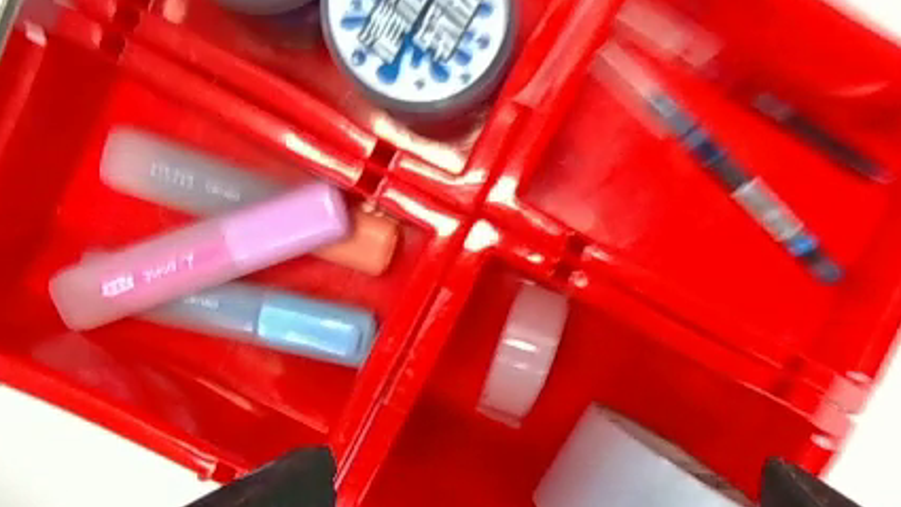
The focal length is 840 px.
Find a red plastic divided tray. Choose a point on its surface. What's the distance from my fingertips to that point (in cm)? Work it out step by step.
Where the fingertips would meet: at (540, 472), depth ≈ 14.9 cm
Red plastic divided tray: at (698, 334), depth ≈ 29.2 cm
Forward = object depth - fingertip depth = 29.2 - 14.9 = 14.3 cm
Right of the fingertips ≈ 4.9 cm
Down from the fingertips ≈ -3.2 cm
Straight-line distance = √(forward² + right² + down²) = √(14.3² + 4.9² + (-3.2)²) = 15.5 cm
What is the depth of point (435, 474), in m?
0.352
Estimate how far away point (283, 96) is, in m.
0.269
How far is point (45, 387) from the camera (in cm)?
27.4
